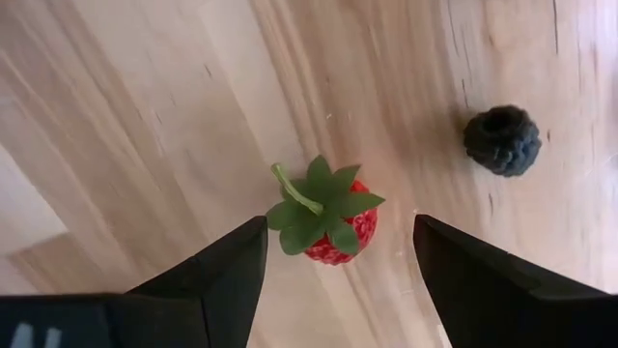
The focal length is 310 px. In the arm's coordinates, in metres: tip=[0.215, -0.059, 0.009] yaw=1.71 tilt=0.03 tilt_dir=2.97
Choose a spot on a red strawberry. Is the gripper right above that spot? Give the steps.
Red strawberry: pixel (332, 227)
Where the gripper would land: (344, 222)
Gap right in the image ~ -0.004 m
Gap up in the image ~ -0.002 m
Image right, in the arm's axes = (cos(yaw), sin(yaw)) = (cos(1.71), sin(1.71)) = (-0.139, 0.990)
Image up, in the arm's axes = (-sin(yaw), cos(yaw)) = (-0.990, -0.139)
Move = gap right * image right + gap up * image up = -0.004 * (-0.139, 0.990) + (-0.002) * (-0.990, -0.139) = (0.003, -0.004) m
Goal = tip + move = (0.215, -0.059) + (0.003, -0.004) = (0.218, -0.063) m
Distance to move = sqrt(0.003**2 + (-0.004)**2) = 0.005 m
Lined up (within 0.02 m)? 0.005 < 0.02, so yes
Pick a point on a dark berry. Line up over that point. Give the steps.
Dark berry: pixel (499, 140)
Where the gripper would land: (344, 222)
Gap right in the image ~ 0.051 m
Gap up in the image ~ 0.030 m
Image right, in the arm's axes = (cos(yaw), sin(yaw)) = (cos(1.71), sin(1.71)) = (-0.139, 0.990)
Image up, in the arm's axes = (-sin(yaw), cos(yaw)) = (-0.990, -0.139)
Move = gap right * image right + gap up * image up = 0.051 * (-0.139, 0.990) + 0.030 * (-0.990, -0.139) = (-0.037, 0.046) m
Goal = tip + move = (0.215, -0.059) + (-0.037, 0.046) = (0.178, -0.013) m
Distance to move = sqrt((-0.037)**2 + 0.046**2) = 0.059 m
Lined up already (within 0.02 m)? 0.059 >= 0.02, so no
